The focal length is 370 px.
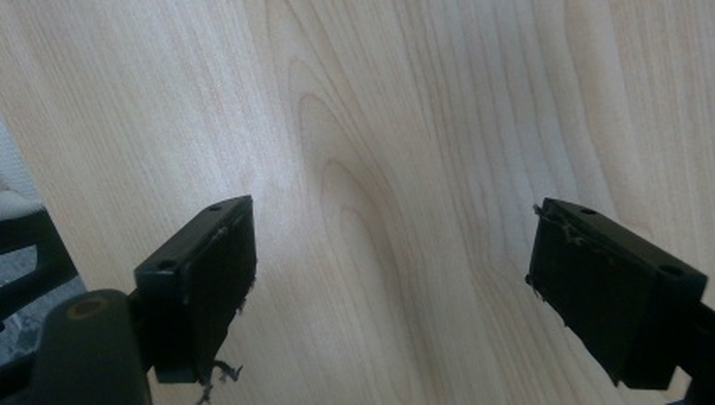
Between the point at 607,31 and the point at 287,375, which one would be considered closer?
the point at 607,31

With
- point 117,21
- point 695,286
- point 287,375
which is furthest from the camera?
point 287,375

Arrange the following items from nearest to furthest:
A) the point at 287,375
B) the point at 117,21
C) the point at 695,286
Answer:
the point at 695,286 → the point at 117,21 → the point at 287,375

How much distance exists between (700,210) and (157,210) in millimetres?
247

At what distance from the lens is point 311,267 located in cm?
16.9

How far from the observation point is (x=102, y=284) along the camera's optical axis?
0.17 metres

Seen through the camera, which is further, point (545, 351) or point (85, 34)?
point (545, 351)

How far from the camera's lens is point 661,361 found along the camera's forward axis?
6.7cm

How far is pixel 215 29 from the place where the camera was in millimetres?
150

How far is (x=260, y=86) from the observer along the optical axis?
0.15 metres

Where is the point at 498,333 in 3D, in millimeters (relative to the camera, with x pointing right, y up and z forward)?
(68, -63, 176)

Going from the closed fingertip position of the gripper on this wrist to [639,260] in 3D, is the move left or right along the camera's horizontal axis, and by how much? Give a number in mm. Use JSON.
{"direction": "right", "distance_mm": 43}

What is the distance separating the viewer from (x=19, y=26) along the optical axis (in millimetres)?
149

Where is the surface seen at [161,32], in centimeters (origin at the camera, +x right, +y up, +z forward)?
(-8.1, 7.0, 15.0)

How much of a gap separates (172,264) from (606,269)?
8.4cm

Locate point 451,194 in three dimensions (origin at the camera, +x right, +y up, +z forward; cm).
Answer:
(4.2, 0.3, 16.4)

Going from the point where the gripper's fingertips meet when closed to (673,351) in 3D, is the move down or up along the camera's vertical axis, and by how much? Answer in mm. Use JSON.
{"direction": "down", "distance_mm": 21}

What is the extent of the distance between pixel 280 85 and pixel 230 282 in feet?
0.32

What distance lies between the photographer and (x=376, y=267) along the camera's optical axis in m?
0.17

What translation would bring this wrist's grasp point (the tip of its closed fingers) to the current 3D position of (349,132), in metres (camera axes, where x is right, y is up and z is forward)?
(-0.012, 0.037, 0.046)

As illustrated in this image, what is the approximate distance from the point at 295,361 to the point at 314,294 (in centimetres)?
3.6

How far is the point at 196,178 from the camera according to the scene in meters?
0.16

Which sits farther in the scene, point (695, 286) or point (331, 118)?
point (331, 118)

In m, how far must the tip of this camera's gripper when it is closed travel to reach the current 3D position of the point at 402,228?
0.06

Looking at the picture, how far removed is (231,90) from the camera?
0.15 metres

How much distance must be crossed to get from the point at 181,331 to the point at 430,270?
0.403 ft

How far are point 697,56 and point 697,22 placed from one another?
0.044ft
